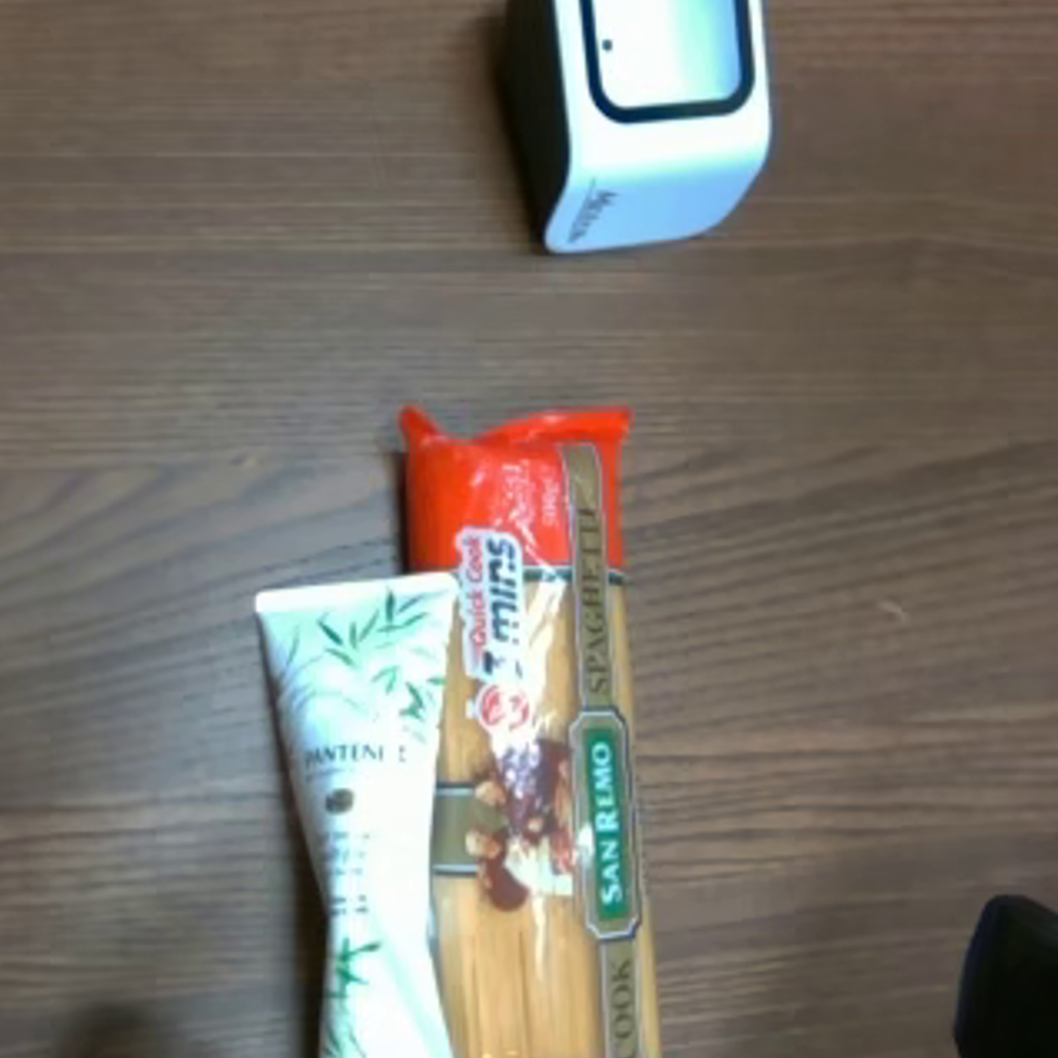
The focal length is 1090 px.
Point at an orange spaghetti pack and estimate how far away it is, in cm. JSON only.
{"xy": [514, 490], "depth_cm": 40.1}
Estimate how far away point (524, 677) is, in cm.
39.0
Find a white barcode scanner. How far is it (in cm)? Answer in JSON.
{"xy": [630, 44], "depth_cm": 41.3}
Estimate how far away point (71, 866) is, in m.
0.382
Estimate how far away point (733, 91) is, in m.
0.425
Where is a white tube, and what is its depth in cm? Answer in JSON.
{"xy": [357, 637], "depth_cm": 38.7}
